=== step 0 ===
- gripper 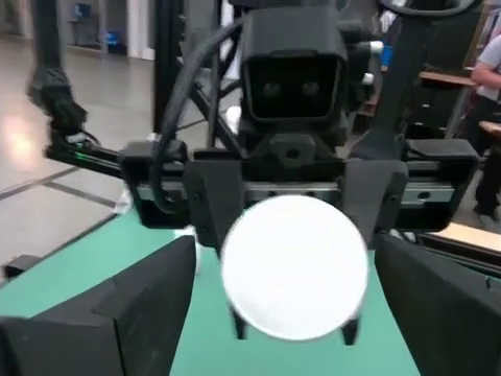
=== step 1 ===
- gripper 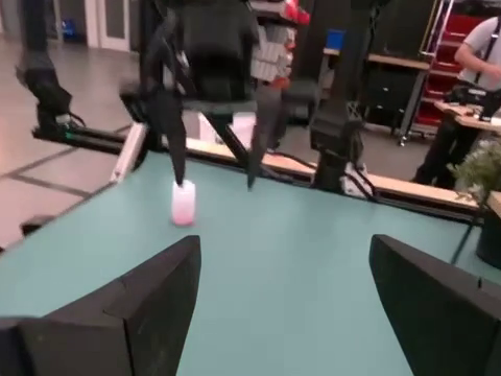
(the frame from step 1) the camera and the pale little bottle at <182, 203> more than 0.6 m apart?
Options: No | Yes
No
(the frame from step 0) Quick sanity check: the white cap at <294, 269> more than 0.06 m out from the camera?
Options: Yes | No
Yes
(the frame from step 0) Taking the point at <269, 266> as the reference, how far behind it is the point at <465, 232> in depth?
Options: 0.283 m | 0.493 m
0.493 m
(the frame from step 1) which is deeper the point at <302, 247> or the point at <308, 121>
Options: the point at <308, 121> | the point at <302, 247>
the point at <302, 247>
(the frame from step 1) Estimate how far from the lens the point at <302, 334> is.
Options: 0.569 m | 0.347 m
0.347 m
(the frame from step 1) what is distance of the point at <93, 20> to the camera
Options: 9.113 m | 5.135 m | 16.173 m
5.135 m
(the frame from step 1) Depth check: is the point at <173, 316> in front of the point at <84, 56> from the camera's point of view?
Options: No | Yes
Yes
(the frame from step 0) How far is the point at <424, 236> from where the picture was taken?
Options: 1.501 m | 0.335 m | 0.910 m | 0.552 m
0.552 m
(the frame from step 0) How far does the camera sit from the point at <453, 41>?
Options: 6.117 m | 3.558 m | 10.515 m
3.558 m
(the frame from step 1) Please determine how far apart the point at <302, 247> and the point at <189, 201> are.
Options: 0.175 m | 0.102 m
0.175 m
